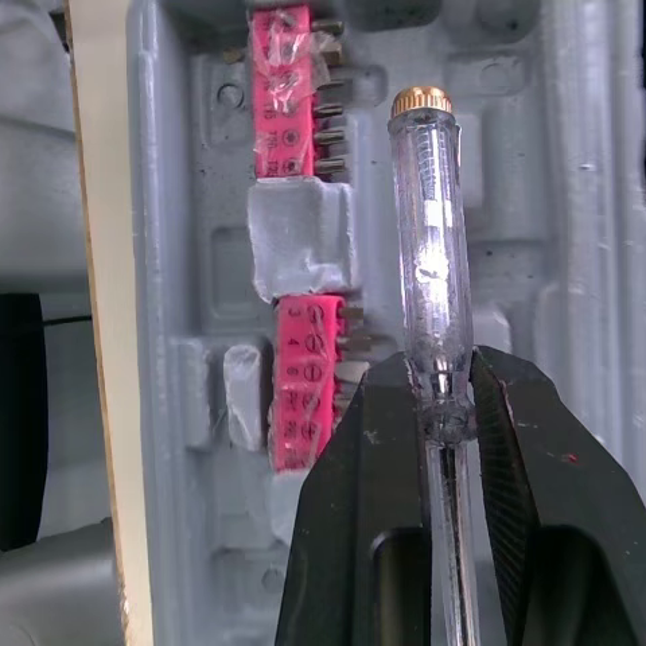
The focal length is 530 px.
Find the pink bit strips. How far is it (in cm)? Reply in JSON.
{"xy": [288, 96], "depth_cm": 13.8}
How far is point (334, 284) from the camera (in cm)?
14.1
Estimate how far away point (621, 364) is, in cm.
12.5
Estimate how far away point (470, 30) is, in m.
0.14
